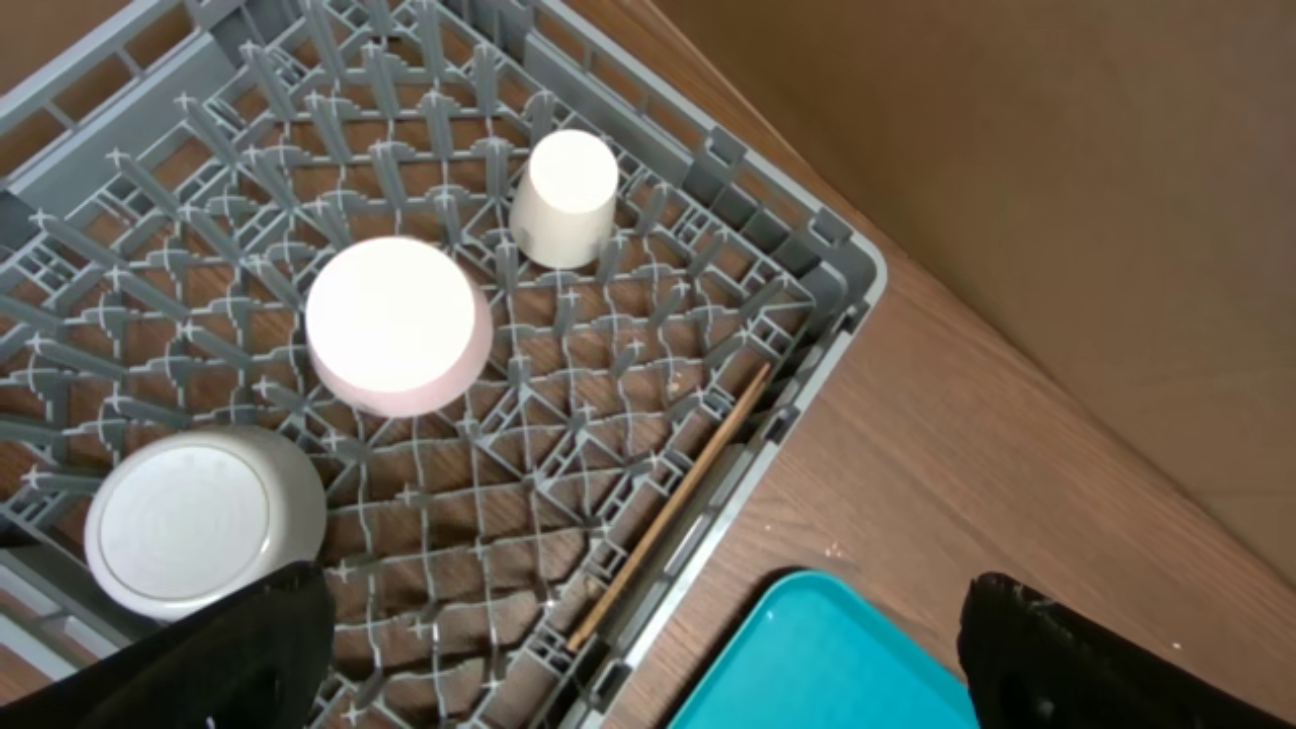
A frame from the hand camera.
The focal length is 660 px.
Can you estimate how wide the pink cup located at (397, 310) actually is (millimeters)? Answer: about 111 mm
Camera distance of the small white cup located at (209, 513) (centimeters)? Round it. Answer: about 35 cm
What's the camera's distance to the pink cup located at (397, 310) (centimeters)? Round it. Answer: about 40 cm
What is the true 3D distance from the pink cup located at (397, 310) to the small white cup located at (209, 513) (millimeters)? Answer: about 149 mm
